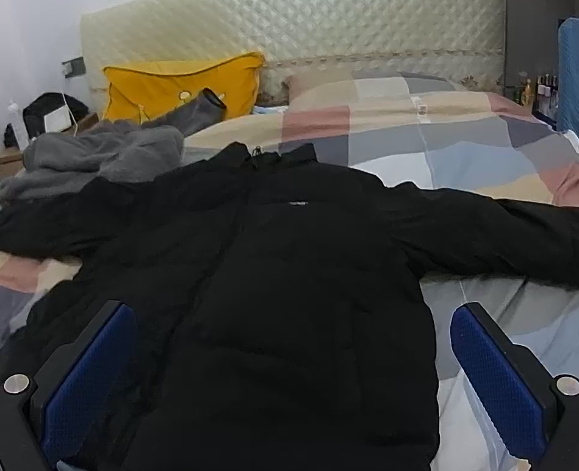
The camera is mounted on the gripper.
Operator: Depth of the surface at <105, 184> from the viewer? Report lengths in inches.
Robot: 27.4 inches
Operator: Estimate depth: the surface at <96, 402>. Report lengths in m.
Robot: 0.084 meters
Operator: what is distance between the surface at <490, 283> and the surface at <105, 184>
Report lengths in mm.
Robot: 718 millimeters
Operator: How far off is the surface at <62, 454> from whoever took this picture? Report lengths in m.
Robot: 0.064 meters
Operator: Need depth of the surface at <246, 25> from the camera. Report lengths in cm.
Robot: 120.1 centimeters
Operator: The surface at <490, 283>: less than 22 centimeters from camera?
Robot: no
